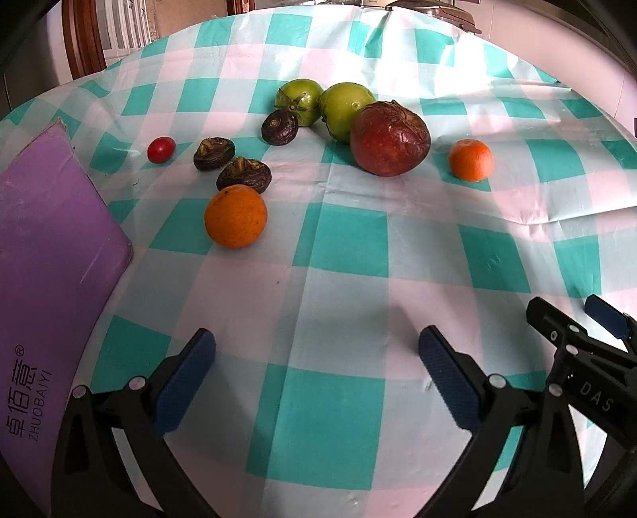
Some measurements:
<question>Give me the depth of the surface at <340, 155>. Use a full sentence.</question>
<answer>Looking through the camera, the surface at <340, 155> is about 21.6 centimetres away.</answer>
<question>distance from camera to the surface at <305, 88>? Use a full sentence.</question>
<answer>The estimated depth of the surface at <305, 88> from the camera is 21.2 centimetres.</answer>
<question>depth of the surface at <267, 187> relative to the surface at <141, 279>, how much more
Use a full sentence.</question>
<answer>Compared with the surface at <141, 279>, the surface at <267, 187> is farther from the lens by 4.5 centimetres.</answer>
<question>Check if the surface at <152, 142> is closer to camera than the surface at <124, 265>.</question>
<answer>No</answer>
